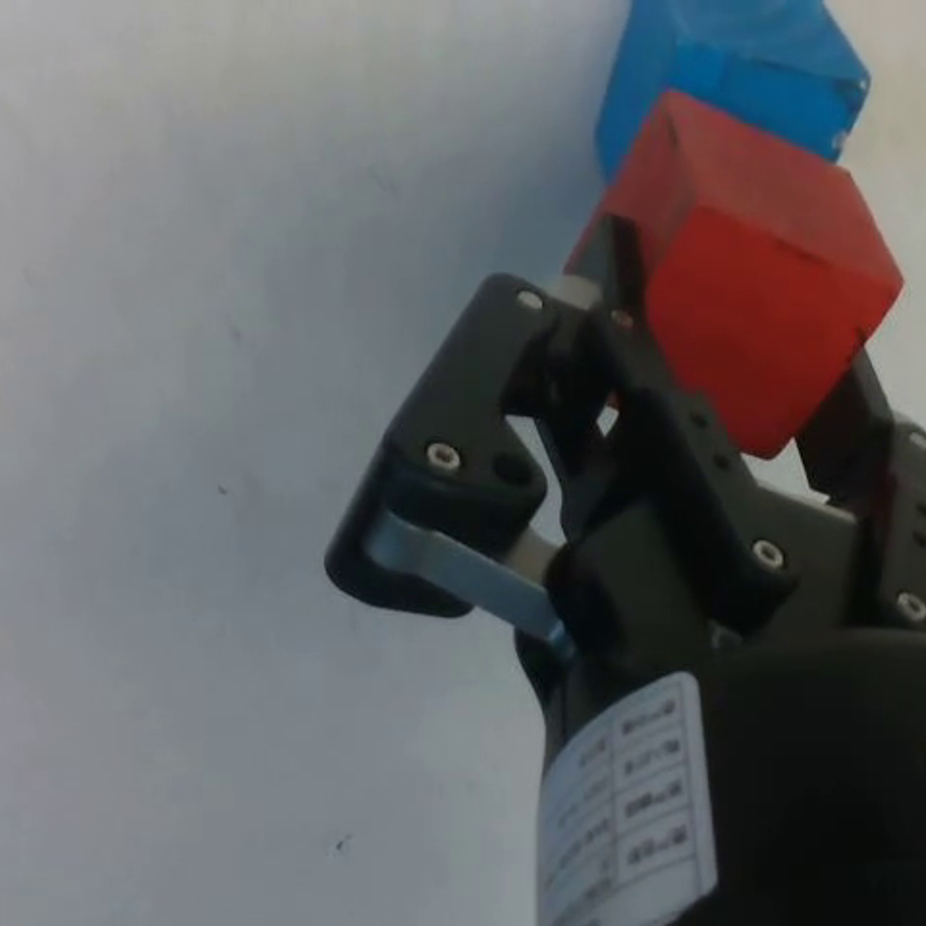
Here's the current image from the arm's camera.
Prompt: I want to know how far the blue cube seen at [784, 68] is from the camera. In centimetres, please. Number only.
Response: 26.8

